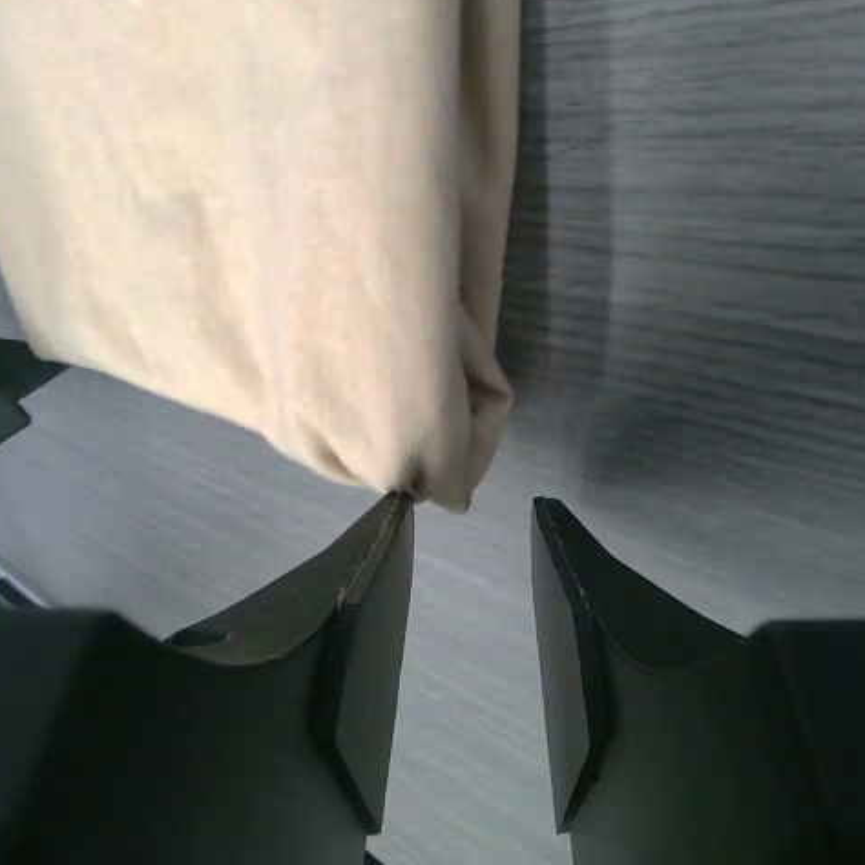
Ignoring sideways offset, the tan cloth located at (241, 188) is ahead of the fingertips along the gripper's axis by 6.6 cm.
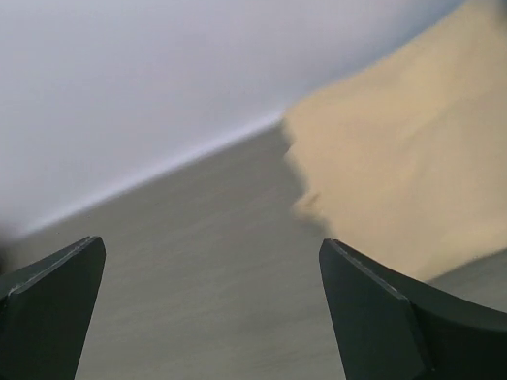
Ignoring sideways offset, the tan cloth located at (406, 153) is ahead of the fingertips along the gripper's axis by 19.5 cm.
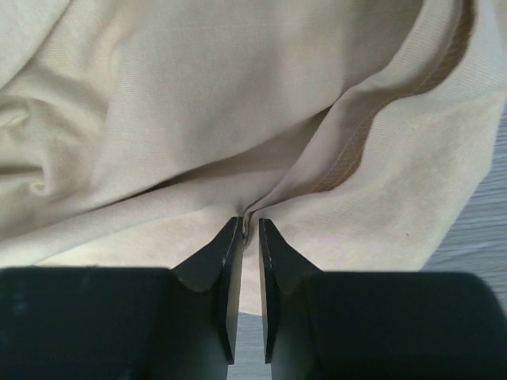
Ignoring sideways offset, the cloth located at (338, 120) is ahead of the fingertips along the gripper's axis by 1.8 cm.
